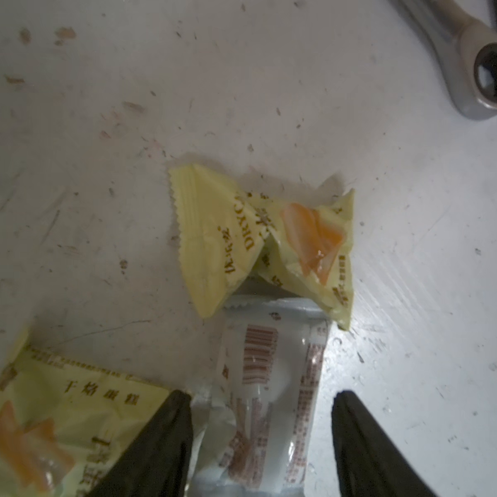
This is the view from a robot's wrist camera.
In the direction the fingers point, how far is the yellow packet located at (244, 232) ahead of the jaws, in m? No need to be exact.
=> Something like 0.02 m.
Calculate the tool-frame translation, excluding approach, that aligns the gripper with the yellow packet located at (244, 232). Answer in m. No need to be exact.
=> It's 0.01 m to the left and 0.05 m up in the gripper's frame.
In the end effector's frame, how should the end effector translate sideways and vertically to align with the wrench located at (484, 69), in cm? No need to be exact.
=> To line the gripper up with the wrench located at (484, 69) in its own frame, it should move 10 cm to the right and 10 cm up.
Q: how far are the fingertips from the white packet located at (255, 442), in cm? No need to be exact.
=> It measures 2 cm.
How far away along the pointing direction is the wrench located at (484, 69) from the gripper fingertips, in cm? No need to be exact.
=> 8 cm or so.
